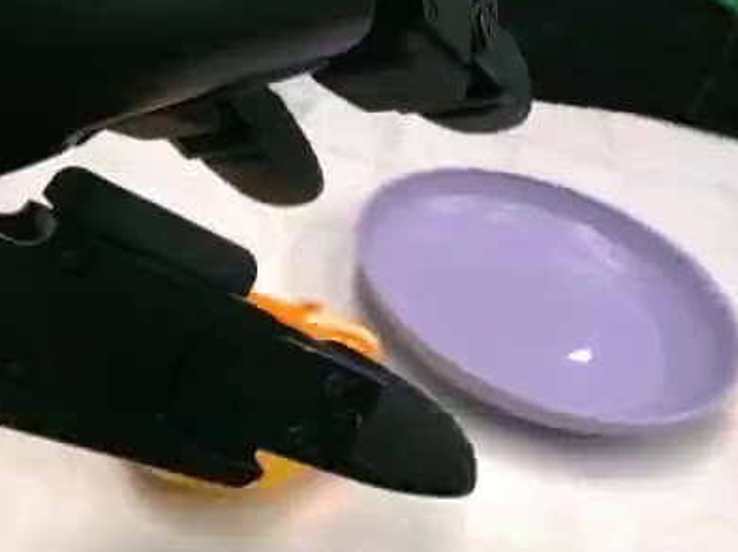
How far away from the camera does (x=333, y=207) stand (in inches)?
16.46

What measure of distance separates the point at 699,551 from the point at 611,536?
36mm

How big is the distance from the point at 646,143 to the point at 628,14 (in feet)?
0.943

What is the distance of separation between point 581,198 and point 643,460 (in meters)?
0.179

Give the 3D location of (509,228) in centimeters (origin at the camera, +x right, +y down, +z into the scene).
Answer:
(8.3, -2.9, 43.3)

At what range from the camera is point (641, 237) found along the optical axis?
16.61 inches

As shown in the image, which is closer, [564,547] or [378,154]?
[564,547]

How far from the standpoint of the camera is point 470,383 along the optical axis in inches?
12.05

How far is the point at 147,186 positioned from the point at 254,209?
2.28 inches

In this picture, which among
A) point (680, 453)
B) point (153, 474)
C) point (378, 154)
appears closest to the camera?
point (153, 474)

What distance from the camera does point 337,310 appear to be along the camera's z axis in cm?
34.9

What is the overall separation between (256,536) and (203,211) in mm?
191

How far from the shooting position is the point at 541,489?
0.952ft

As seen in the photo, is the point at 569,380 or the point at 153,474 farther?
the point at 569,380

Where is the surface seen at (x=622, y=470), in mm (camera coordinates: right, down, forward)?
(104, 80, 305)

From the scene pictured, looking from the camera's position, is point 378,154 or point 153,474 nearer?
point 153,474

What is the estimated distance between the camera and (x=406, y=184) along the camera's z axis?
1.356 feet

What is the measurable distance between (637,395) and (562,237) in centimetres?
12.2

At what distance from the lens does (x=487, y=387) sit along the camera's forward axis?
0.301m

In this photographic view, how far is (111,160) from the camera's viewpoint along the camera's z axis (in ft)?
1.343

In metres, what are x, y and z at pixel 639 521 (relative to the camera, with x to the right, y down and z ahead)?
(0.104, 0.095, 0.287)

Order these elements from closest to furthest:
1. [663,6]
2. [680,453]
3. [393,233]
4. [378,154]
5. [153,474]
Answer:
[153,474], [680,453], [393,233], [378,154], [663,6]

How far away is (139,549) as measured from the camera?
240 mm
